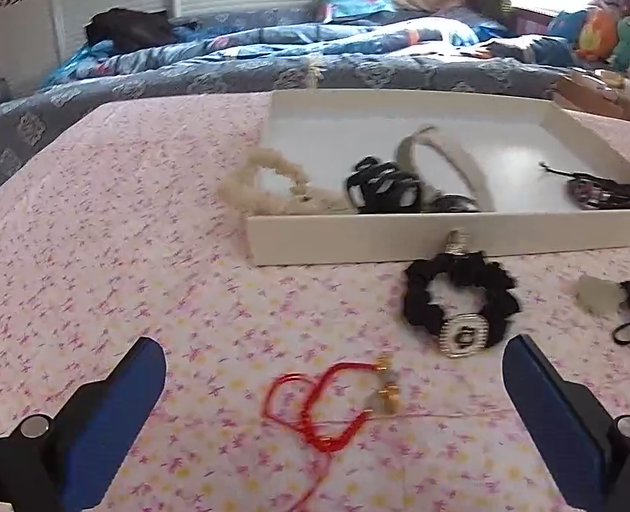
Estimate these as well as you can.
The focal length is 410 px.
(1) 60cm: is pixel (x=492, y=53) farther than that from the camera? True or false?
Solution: True
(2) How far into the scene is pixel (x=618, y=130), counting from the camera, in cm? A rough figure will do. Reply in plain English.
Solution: It's roughly 44cm from the lens.
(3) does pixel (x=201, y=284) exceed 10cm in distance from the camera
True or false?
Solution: True
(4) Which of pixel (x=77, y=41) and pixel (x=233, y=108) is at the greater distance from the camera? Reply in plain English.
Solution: Pixel (x=77, y=41) is more distant.
